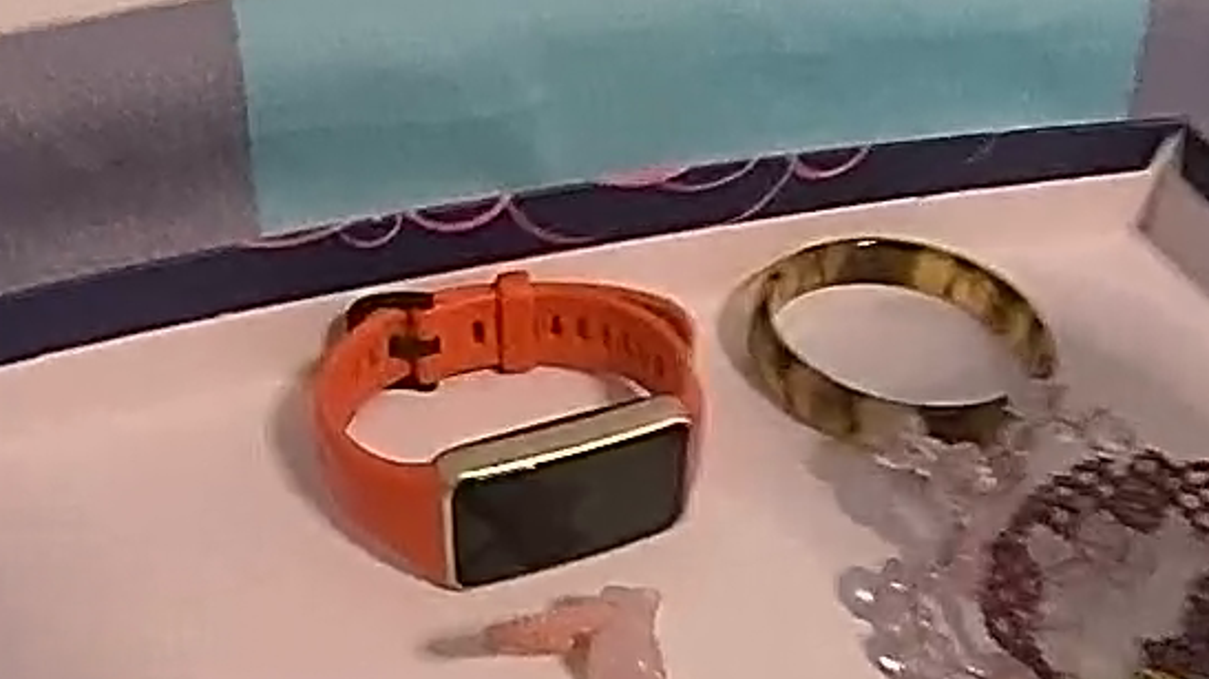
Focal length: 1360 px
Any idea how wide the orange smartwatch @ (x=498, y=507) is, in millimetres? The orange smartwatch @ (x=498, y=507): about 61 mm.
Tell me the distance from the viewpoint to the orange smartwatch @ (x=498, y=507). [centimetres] 20.6 cm.
